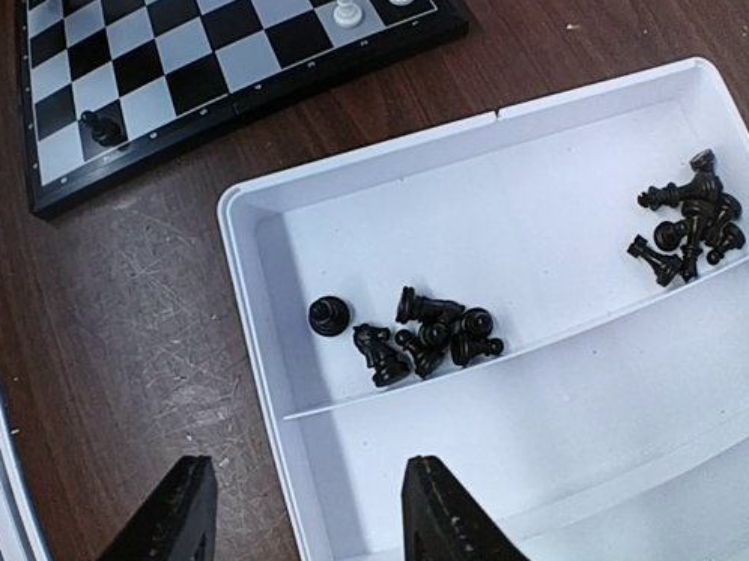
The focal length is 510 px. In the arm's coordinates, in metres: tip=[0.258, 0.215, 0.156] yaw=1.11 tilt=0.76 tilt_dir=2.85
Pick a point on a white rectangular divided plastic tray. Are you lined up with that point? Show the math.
White rectangular divided plastic tray: pixel (612, 439)
Where the gripper would land if lowered vertically: (358, 425)
Error right in the image ≈ 0.125 m
Error up in the image ≈ -0.020 m
Image right, in the arm's axes = (cos(yaw), sin(yaw)) = (cos(1.11), sin(1.11)) = (0.445, 0.896)
Image up, in the arm's axes = (-sin(yaw), cos(yaw)) = (-0.896, 0.445)
Move = error right × image right + error up × image up = 0.125 × (0.445, 0.896) + (-0.020) × (-0.896, 0.445) = (0.074, 0.103) m
New position = tip + move = (0.258, 0.215) + (0.074, 0.103) = (0.332, 0.318) m
Distance to move = √(0.074² + 0.103²) = 0.127 m
Lined up (within 0.02 m)? 0.127 ≥ 0.02, so no
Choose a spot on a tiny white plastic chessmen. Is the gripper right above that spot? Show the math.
Tiny white plastic chessmen: pixel (348, 12)
Where the gripper would land if lowered vertically: (358, 425)
Error right in the image ≈ 0.008 m
Error up in the image ≈ 0.213 m
Image right, in the arm's axes = (cos(yaw), sin(yaw)) = (cos(1.11), sin(1.11)) = (0.445, 0.896)
Image up, in the arm's axes = (-sin(yaw), cos(yaw)) = (-0.896, 0.445)
Move = error right × image right + error up × image up = 0.008 × (0.445, 0.896) + 0.213 × (-0.896, 0.445) = (-0.187, 0.102) m
New position = tip + move = (0.258, 0.215) + (-0.187, 0.102) = (0.071, 0.317) m
Distance to move = √((-0.187)² + 0.102²) = 0.213 m
Lined up (within 0.02 m)? 0.213 ≥ 0.02, so no
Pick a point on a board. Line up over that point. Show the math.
Board: pixel (175, 20)
Where the gripper would land if lowered vertically: (358, 425)
Error right in the image ≈ -0.100 m
Error up in the image ≈ 0.235 m
Image right, in the arm's axes = (cos(yaw), sin(yaw)) = (cos(1.11), sin(1.11)) = (0.445, 0.896)
Image up, in the arm's axes = (-sin(yaw), cos(yaw)) = (-0.896, 0.445)
Move = error right × image right + error up × image up = -0.100 × (0.445, 0.896) + 0.235 × (-0.896, 0.445) = (-0.255, 0.015) m
New position = tip + move = (0.258, 0.215) + (-0.255, 0.015) = (0.003, 0.230) m
Distance to move = √((-0.255)² + 0.015²) = 0.255 m
Lined up already (within 0.02 m)? 0.255 ≥ 0.02, so no
